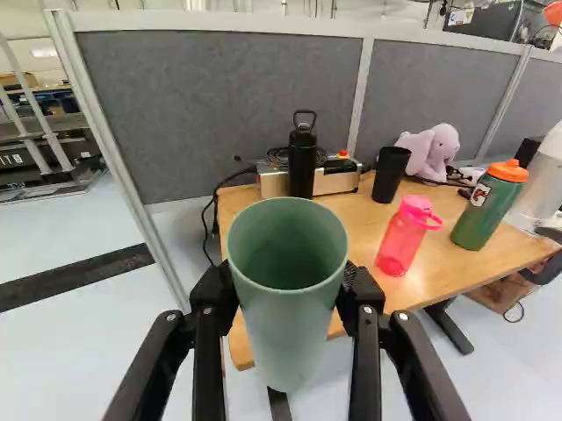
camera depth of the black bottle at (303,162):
53.8cm
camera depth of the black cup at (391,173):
63.2cm
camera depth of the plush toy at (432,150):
75.3cm
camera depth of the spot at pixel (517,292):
103.2cm
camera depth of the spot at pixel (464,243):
51.5cm
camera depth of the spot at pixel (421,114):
91.8cm
